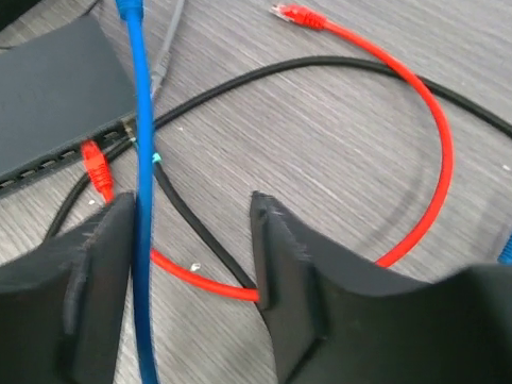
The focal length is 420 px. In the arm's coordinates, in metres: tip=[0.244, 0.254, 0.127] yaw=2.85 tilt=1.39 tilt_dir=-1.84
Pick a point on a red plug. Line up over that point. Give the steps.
Red plug: pixel (293, 13)
Going straight down, the gripper lands at: (212, 278)
Error right in the image ≈ 0.064 m
Error up in the image ≈ 0.195 m
Image right, in the arm's axes = (cos(yaw), sin(yaw)) = (cos(2.85), sin(2.85)) = (-0.958, 0.287)
Image up, in the arm's axes = (-sin(yaw), cos(yaw)) = (-0.287, -0.958)
Move = error right × image right + error up × image up = 0.064 × (-0.958, 0.287) + 0.195 × (-0.287, -0.958) = (-0.117, -0.168) m
New position = tip + move = (0.244, 0.254) + (-0.117, -0.168) = (0.127, 0.086) m
Distance to move = √((-0.117)² + (-0.168)²) = 0.205 m
Lined up already (within 0.02 m)? 0.205 ≥ 0.02, so no
